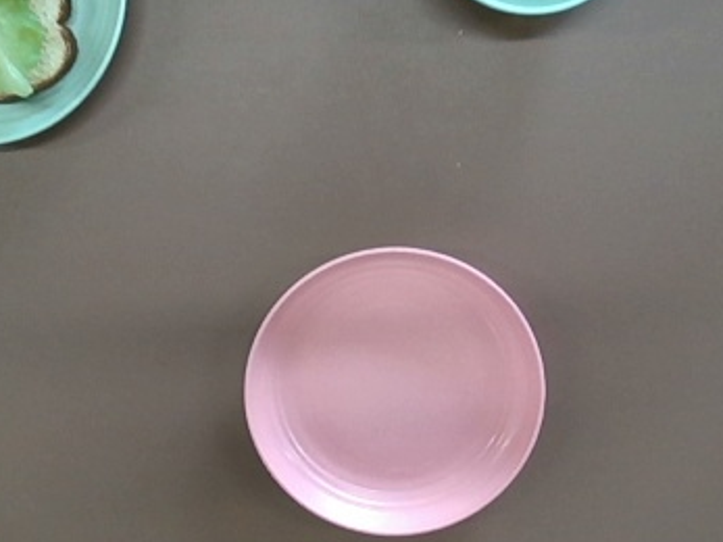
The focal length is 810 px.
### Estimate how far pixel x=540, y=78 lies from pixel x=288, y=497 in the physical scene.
~33.0 cm

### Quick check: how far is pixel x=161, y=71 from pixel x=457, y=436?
~31.2 cm

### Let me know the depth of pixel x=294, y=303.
~53.3 cm

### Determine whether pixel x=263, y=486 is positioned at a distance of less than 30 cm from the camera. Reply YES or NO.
NO

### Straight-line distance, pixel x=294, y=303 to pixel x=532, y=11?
~23.0 cm

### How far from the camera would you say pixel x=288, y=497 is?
~56.4 cm

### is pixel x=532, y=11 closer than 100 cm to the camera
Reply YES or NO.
YES

